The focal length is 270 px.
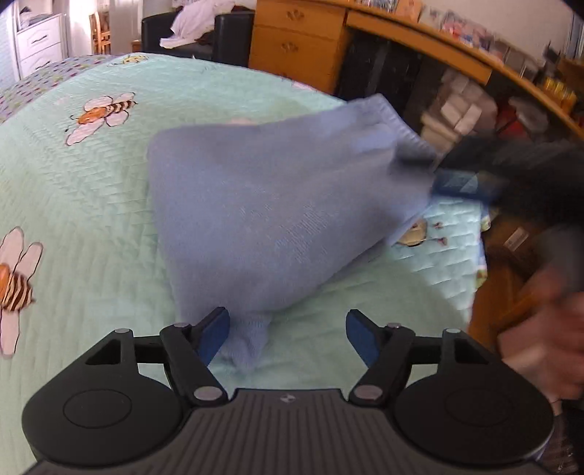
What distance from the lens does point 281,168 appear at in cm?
20.4

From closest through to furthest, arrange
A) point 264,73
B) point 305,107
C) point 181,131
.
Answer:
point 181,131, point 305,107, point 264,73

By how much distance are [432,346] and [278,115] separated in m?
0.33

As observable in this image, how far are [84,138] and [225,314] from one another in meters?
0.35

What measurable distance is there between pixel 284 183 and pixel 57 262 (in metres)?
0.20

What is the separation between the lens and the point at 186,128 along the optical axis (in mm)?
216

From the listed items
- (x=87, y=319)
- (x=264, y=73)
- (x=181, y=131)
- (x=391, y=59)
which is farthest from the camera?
(x=391, y=59)

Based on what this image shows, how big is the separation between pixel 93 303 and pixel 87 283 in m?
0.02

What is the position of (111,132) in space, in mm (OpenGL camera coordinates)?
(-238, 156, -287)

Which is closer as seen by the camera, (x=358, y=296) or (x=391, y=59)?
(x=358, y=296)

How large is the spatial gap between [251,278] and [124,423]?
11.3 centimetres

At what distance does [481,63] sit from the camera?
0.53 metres

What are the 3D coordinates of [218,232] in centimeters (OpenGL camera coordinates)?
(-4.3, 0.9, -16.4)

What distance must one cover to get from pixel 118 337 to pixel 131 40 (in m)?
2.70

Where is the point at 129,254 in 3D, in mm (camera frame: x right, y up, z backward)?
(-122, -5, -184)

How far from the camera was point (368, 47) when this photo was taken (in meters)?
0.79

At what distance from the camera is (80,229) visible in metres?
0.19

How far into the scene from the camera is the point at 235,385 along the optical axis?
142mm

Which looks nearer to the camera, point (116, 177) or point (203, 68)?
point (116, 177)

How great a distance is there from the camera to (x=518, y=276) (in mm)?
789

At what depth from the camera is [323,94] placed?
0.39m

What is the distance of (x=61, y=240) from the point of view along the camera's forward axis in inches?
7.06

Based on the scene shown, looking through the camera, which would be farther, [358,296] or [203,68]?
[203,68]
